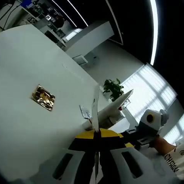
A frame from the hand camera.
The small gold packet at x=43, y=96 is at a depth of 0.6 ft.
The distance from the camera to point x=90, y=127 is 0.8 ft.
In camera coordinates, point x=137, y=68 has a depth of 8.5 ft.
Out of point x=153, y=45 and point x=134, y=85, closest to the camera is point x=153, y=45.
